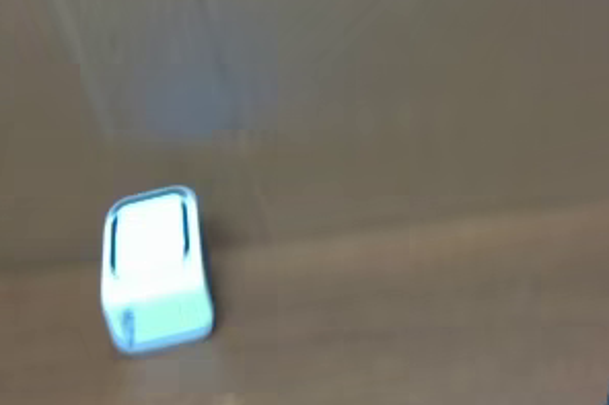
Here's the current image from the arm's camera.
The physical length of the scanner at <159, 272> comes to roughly 15cm.
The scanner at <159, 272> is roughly 9cm across.
